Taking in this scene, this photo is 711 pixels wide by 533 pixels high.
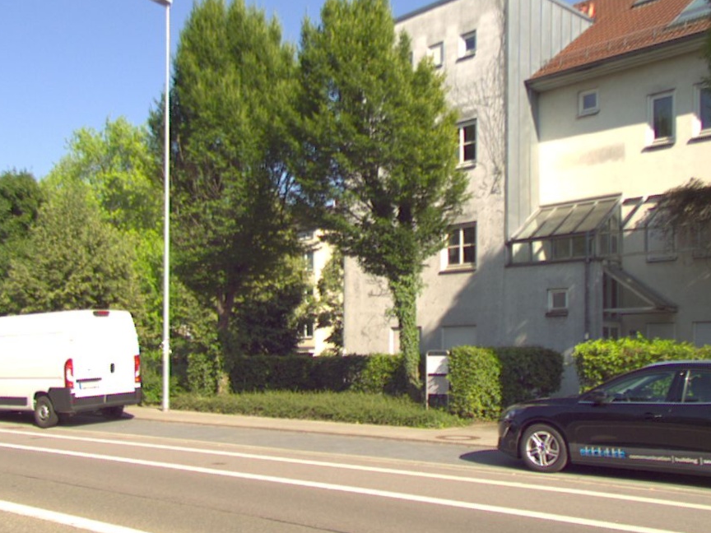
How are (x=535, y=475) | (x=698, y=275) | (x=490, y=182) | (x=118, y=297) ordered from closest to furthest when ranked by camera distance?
(x=535, y=475) < (x=698, y=275) < (x=490, y=182) < (x=118, y=297)

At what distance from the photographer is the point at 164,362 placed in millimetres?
24392

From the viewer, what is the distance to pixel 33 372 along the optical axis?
57.2 feet

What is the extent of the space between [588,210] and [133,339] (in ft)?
40.2

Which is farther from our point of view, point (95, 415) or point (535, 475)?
point (95, 415)

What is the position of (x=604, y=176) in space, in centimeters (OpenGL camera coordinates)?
(637, 221, -2198)

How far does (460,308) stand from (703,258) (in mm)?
6167

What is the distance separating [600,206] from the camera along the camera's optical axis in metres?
22.1

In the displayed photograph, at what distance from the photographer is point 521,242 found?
71.6ft

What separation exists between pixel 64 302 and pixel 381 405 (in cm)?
1887

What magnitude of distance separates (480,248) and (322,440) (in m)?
9.44

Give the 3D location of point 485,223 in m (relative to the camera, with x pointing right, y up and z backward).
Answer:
(3.46, 1.10, -22.59)

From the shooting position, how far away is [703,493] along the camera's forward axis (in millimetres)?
9427

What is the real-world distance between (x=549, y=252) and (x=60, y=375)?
543 inches

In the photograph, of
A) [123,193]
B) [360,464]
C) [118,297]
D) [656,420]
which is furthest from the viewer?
[123,193]

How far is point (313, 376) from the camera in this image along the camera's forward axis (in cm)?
2370

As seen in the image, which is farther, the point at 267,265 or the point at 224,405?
the point at 267,265

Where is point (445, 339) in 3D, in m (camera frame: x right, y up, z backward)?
(2.51, -2.01, -23.29)

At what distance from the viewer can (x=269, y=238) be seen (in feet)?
67.3

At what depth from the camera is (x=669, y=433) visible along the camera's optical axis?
9.89m

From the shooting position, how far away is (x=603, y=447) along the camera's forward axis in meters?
10.1

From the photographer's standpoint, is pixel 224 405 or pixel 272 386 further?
pixel 272 386

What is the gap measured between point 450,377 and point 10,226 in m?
32.2
